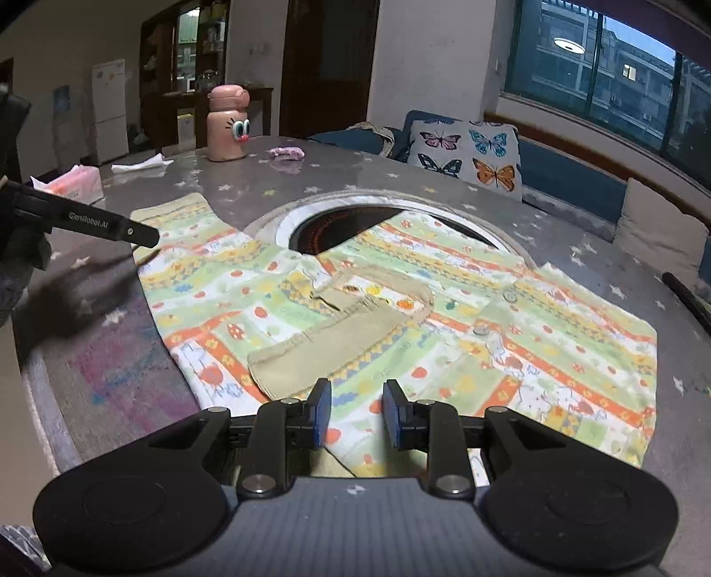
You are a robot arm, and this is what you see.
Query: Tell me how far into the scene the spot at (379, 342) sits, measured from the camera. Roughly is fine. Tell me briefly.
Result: Roughly 20 centimetres.
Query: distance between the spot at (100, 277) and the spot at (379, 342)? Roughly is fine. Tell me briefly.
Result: Estimated: 26 centimetres.
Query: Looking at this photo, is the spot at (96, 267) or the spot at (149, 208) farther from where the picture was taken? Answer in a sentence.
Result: The spot at (149, 208) is more distant.
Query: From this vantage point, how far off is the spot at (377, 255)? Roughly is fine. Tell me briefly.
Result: Depth: 32 centimetres.
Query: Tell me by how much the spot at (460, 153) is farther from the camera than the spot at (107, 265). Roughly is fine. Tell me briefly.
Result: Something like 123 centimetres.
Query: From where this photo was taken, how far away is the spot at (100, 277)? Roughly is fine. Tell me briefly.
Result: Somewhere near 24 centimetres.
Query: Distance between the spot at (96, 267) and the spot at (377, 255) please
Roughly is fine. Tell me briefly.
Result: About 29 centimetres.
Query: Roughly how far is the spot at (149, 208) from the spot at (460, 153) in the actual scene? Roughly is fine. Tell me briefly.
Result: Estimated: 154 centimetres.
